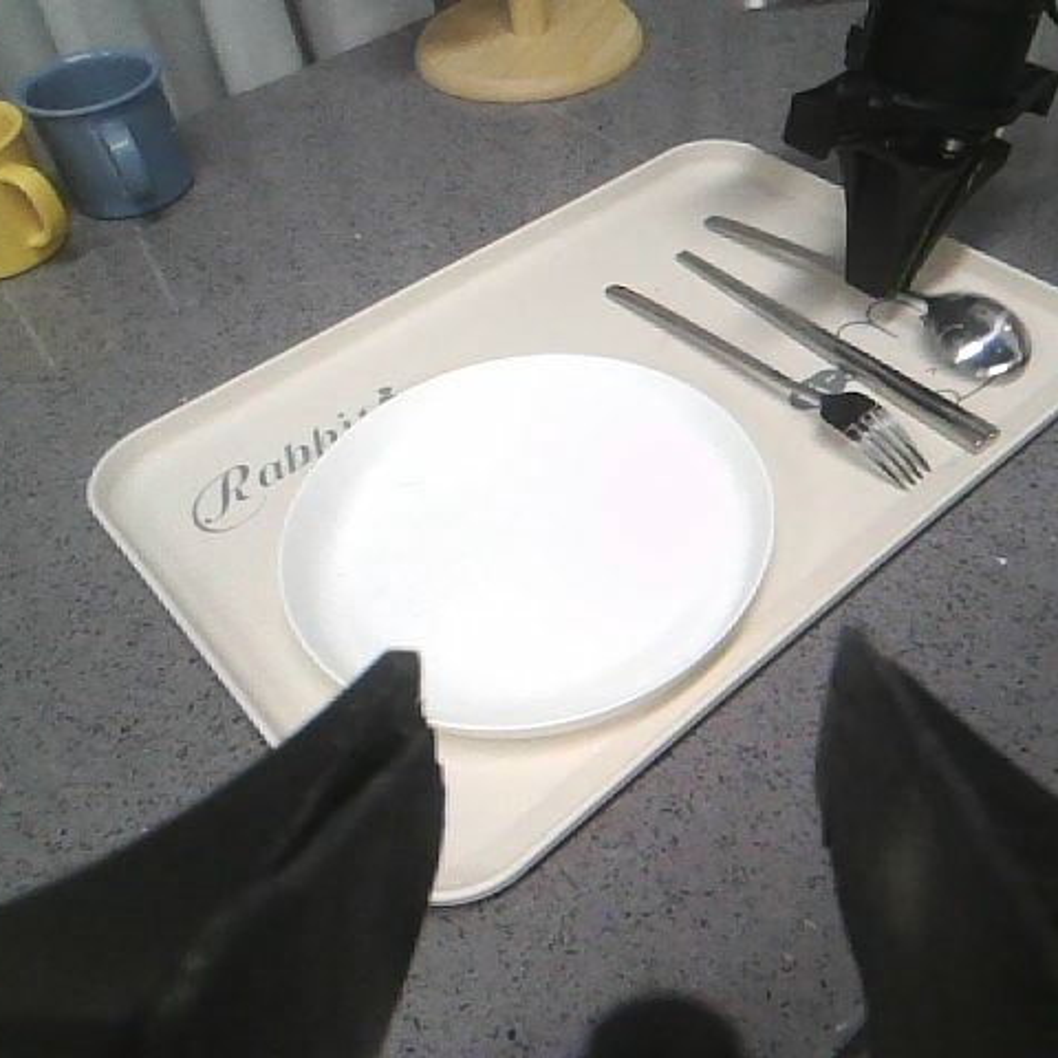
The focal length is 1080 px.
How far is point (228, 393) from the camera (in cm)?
47.9
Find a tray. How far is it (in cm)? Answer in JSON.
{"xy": [195, 563], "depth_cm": 42.1}
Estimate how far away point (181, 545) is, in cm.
42.9
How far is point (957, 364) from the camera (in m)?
0.469
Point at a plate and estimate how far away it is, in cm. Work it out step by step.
Pixel: (525, 541)
Edge pixels: (281, 545), (772, 545)
Size in the image = 772 − 281 = 491 px
Real size ≈ 18.0 cm
Distance from the camera = focal length × real size ÷ size in the image = 1080 × 18.0 ÷ 491 = 39.6 cm
